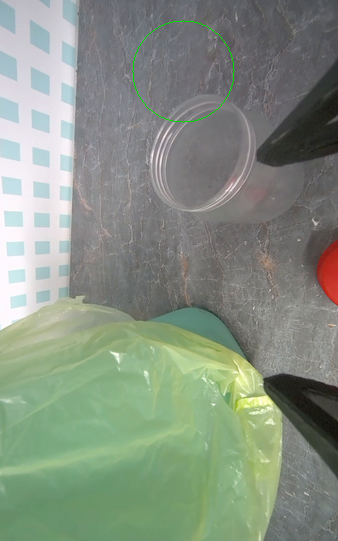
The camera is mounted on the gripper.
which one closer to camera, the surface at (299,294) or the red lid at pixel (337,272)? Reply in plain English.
The red lid at pixel (337,272).
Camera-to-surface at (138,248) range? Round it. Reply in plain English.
Approximately 14 inches.
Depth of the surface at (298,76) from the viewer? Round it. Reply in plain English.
I'd estimate 8 inches.
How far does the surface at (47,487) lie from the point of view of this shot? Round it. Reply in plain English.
3 inches from the camera.
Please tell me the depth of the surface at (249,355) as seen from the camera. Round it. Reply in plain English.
It's about 10 inches away.
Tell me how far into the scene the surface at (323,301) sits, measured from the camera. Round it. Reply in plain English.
The camera is 8 inches from the surface at (323,301).
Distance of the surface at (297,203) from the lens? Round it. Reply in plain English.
The surface at (297,203) sits about 8 inches away.
